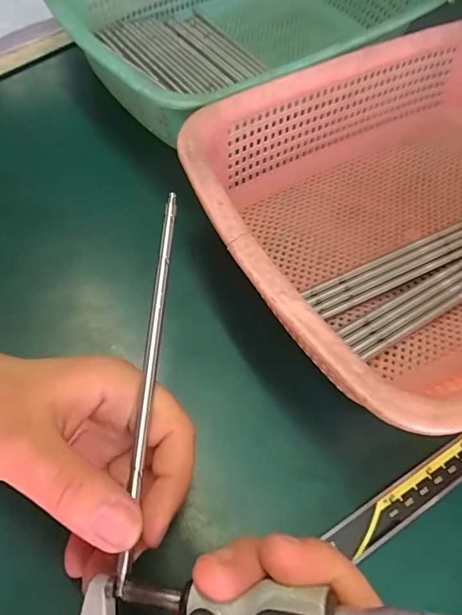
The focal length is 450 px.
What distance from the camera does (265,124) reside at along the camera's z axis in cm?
29.3

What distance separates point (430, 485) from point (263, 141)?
22.6 cm

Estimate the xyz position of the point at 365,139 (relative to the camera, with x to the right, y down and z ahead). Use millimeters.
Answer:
(109, -137, 358)

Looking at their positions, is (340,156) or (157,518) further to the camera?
(340,156)

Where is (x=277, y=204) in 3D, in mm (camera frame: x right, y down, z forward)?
(33, -75, 321)

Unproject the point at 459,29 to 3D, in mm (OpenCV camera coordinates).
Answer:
(169, -206, 320)

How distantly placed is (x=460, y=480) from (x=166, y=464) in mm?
156

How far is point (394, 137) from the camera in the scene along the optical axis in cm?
36.9

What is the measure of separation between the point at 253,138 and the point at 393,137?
0.143 meters

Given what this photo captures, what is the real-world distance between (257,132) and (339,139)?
84 mm

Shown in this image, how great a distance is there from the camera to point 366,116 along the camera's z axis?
0.341 meters

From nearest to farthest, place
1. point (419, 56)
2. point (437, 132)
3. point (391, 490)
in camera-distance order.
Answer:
point (391, 490) → point (419, 56) → point (437, 132)

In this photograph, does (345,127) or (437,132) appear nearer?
(345,127)

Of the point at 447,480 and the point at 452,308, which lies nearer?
the point at 447,480

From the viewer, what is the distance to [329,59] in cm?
29.6

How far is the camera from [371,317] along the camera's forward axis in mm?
280

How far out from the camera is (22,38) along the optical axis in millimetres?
379

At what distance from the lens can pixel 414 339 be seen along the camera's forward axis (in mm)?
280

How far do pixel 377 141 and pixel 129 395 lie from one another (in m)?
0.296

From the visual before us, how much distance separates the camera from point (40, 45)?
38.6 cm

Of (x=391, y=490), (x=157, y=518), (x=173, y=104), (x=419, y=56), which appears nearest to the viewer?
(x=157, y=518)

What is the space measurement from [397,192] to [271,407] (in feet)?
0.641

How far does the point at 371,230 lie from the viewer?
32.7 cm
